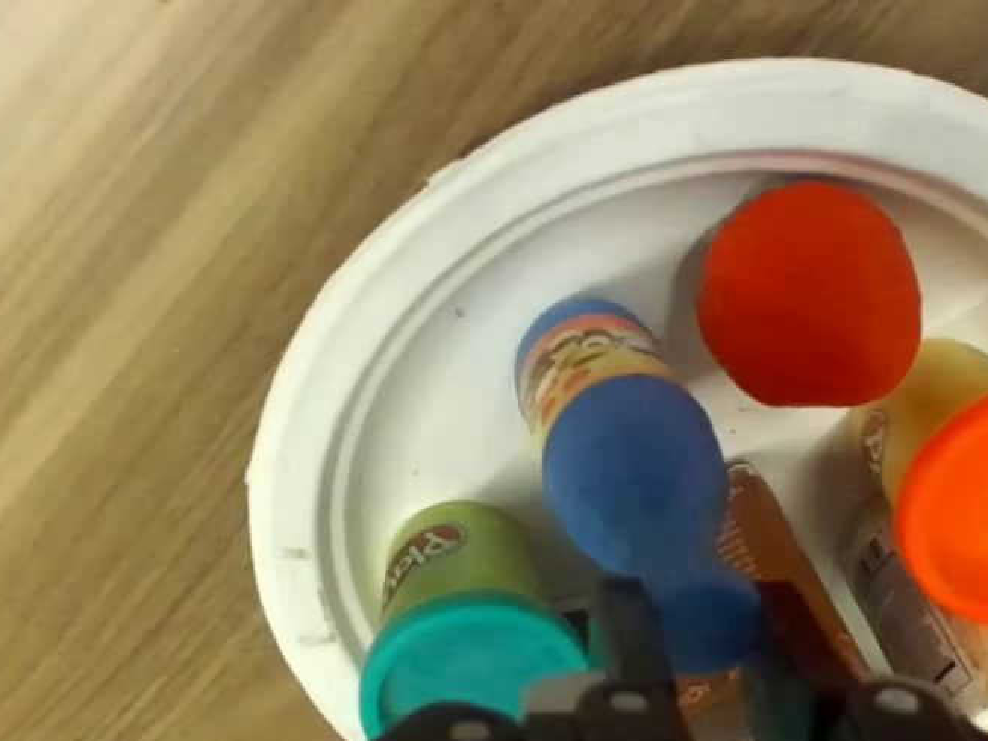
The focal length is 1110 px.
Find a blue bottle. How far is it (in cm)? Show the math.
Pixel: (632, 456)
Edge pixels: (552, 511), (723, 462)
Size in the image = sqrt((723 - 552)**2 + (511 - 462)**2) = 178 px
Real size ~ 3.1 cm
Distance = focal length * real size / size in the image = 1110 * 3.1 / 178 = 19.3 cm
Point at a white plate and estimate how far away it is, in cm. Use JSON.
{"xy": [585, 199], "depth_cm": 22.8}
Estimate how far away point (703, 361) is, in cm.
25.8
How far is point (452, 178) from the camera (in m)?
0.210
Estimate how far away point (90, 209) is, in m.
0.229
